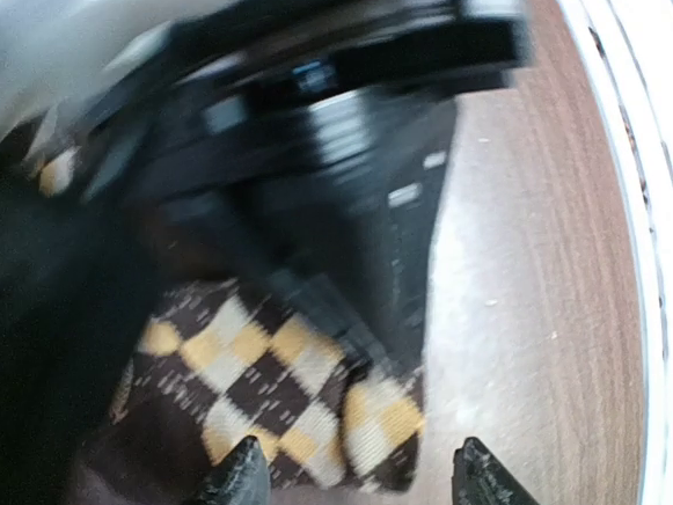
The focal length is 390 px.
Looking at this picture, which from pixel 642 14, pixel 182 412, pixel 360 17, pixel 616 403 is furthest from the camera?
pixel 642 14

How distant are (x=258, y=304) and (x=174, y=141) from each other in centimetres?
7.0

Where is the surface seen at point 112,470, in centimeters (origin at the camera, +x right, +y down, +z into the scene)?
(-7.7, 7.3, 10.3)

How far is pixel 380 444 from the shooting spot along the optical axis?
10.6 cm

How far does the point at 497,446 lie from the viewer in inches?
5.23

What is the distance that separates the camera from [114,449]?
0.10 m

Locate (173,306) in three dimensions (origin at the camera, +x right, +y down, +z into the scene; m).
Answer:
(-0.055, 0.018, 0.122)

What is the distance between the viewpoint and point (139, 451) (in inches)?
4.26

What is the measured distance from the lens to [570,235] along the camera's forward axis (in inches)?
5.72

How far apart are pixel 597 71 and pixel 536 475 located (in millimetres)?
201

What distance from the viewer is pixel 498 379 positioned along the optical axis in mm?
136

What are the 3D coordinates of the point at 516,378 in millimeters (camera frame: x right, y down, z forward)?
(70, 49, 136)

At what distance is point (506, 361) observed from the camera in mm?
137

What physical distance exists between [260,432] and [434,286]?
3.19 inches

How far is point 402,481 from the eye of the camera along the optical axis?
0.10 meters

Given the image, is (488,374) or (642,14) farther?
(642,14)

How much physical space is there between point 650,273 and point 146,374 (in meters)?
0.22

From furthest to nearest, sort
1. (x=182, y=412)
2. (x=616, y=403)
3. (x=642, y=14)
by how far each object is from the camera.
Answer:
(x=642, y=14) → (x=616, y=403) → (x=182, y=412)

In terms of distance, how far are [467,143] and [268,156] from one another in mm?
111

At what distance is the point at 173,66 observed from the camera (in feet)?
0.20

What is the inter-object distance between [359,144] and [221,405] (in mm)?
106

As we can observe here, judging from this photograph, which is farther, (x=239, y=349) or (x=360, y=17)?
(x=239, y=349)
